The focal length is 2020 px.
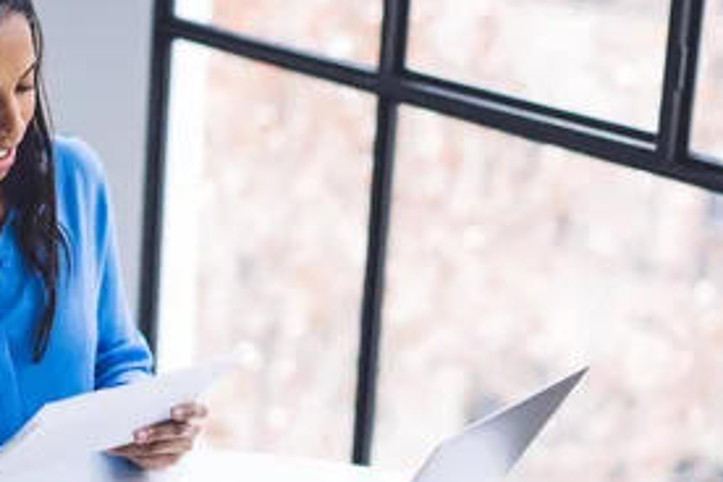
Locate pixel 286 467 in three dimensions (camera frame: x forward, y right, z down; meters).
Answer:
(2.20, -0.08, 0.25)

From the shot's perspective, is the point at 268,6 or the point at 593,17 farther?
the point at 268,6

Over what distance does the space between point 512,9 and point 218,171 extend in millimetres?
768

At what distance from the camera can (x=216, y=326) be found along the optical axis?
12.4ft

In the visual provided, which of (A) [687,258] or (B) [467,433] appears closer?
(B) [467,433]

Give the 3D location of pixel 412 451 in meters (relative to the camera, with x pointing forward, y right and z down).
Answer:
(3.38, 0.09, 0.35)

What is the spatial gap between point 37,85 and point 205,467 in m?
0.47

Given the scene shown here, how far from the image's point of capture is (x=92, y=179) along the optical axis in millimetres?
2424

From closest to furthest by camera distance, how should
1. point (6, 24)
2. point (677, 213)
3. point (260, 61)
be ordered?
point (6, 24), point (677, 213), point (260, 61)

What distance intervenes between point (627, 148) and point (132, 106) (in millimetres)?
1120

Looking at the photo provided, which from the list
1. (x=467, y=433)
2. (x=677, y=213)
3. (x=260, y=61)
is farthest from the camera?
(x=260, y=61)

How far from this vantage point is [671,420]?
295cm

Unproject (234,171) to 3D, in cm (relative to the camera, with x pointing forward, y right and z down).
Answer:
(367, -23, -13)

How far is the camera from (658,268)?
295cm

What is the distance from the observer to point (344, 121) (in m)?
3.40

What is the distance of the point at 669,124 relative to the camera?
281 centimetres

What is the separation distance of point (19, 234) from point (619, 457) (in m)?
1.12

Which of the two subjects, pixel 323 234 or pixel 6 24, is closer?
pixel 6 24

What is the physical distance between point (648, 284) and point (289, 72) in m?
0.82

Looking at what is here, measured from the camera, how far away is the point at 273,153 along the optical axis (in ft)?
11.7

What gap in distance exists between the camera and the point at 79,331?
2.34 meters

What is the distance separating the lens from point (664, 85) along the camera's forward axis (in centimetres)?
281

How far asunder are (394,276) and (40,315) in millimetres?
1107
